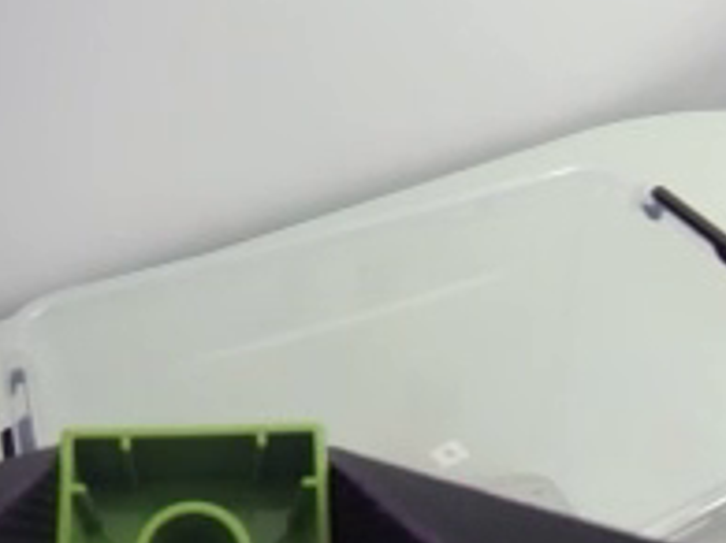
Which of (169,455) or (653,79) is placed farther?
(653,79)

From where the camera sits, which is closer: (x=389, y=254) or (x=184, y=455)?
(x=184, y=455)

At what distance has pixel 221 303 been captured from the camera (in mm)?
329

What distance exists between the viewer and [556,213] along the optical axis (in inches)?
15.11

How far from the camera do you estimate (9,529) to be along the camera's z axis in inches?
2.74

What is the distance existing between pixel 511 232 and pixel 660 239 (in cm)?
6.8

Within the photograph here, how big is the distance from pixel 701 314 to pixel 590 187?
79mm

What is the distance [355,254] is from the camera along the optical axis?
347mm

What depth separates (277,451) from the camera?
0.101 meters

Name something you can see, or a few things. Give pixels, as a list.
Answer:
- clear container (452, 306)

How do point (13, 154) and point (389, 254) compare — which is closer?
point (389, 254)

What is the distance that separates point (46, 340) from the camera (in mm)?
297

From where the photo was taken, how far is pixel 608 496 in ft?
1.462

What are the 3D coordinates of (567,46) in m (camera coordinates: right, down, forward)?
(0.200, -0.209, 0.769)

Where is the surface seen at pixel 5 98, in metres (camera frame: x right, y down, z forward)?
(-0.232, -0.115, 0.510)

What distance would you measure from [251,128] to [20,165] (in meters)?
0.177

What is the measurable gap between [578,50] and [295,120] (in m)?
0.311

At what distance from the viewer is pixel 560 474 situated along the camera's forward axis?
1.508 feet
